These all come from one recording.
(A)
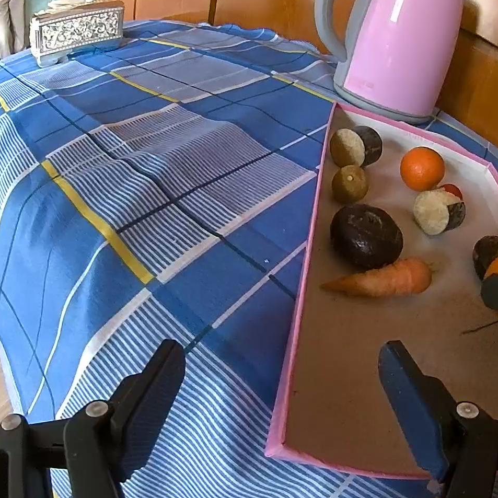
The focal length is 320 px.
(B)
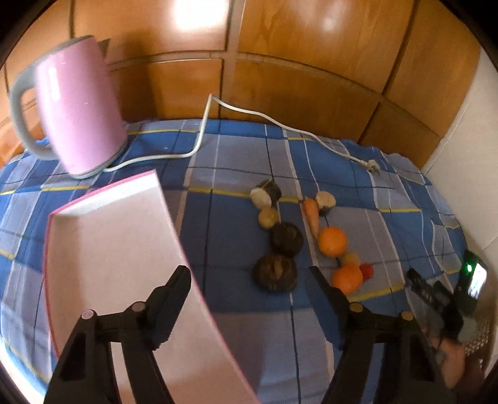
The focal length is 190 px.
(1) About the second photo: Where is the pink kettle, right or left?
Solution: Left.
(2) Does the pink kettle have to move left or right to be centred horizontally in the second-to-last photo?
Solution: Left.
